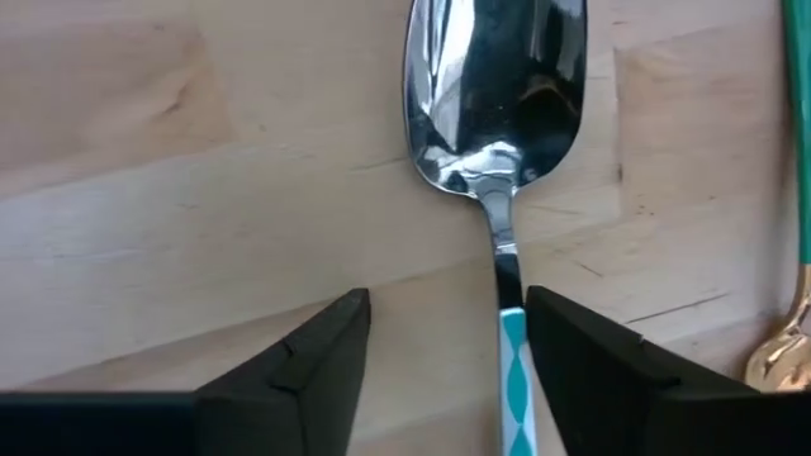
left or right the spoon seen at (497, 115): right
